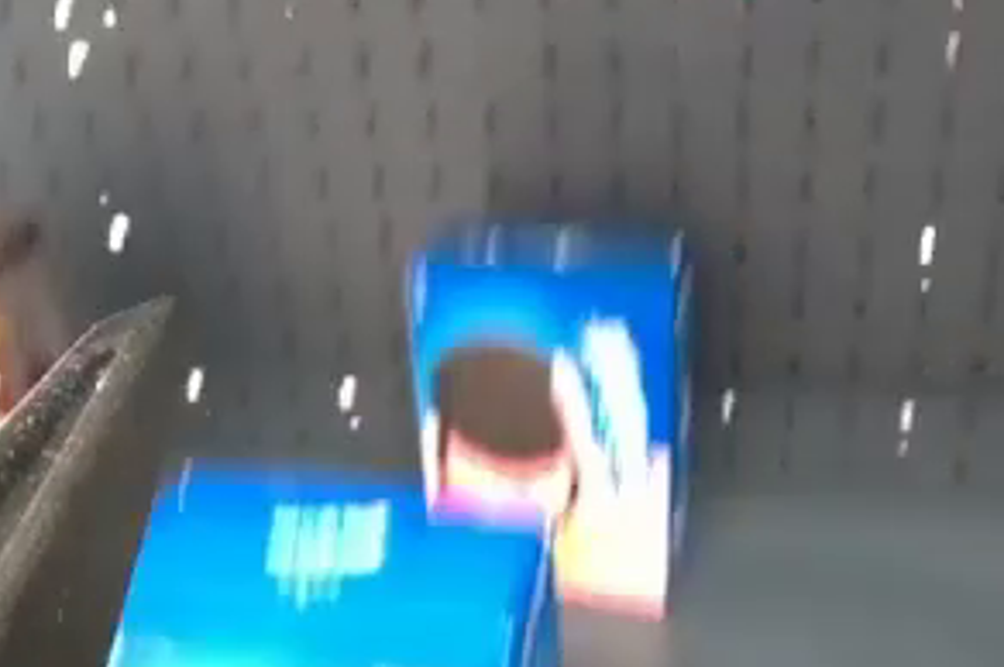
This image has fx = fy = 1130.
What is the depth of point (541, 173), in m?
0.455
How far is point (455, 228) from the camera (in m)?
0.472
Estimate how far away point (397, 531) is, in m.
0.264
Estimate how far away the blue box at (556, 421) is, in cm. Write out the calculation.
Actual size ≈ 10.2 cm
Endpoints: (417, 421), (689, 421)
Size in the image = 689 - 417 = 272 px
Distance from the camera = focal length * actual size / size in the image = 1130 * 10.2 / 272 = 42.4 cm
